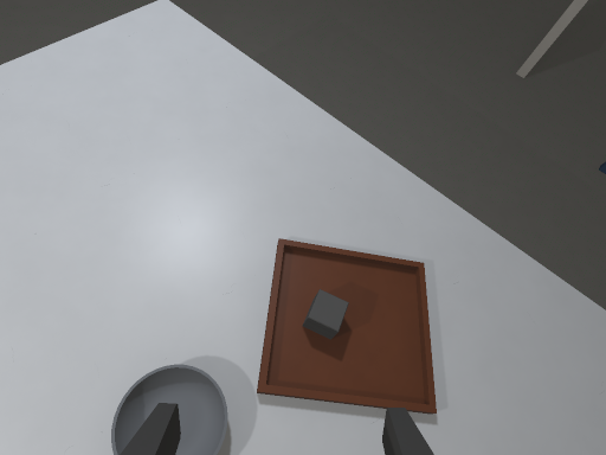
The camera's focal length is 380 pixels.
closest to cam between pixel (x=26, y=107) and the bowl at pixel (x=192, y=401)?
=> bowl at pixel (x=192, y=401)
Taking 24 centimeters as the threshold, is the cube at pixel (x=326, y=314) beyond it from the camera?
=> Yes
Looking at this photo, what's the depth of pixel (x=55, y=114) in centimeters? Roughly is fine. Leave out the unit.
=> 54
How far away does the tray at pixel (x=367, y=339) sit from the point where this was shot in centimeters? Roughly is fine. Leave out the unit.
=> 46
Camera distance of pixel (x=165, y=247) in centimeters? Roughly is fine. Leave out the unit.
=> 47
What's the depth to pixel (x=266, y=181) in centimeters? Roughly is fine. Leave out the unit.
=> 55
What's the z-distance of pixel (x=66, y=114) from the camera in centimeters? Roughly is fine. Leave out the unit.
=> 55
How much farther away does pixel (x=365, y=40) sit than pixel (x=245, y=78) in centimeters? Roughly is fine. Leave out the unit.
=> 141
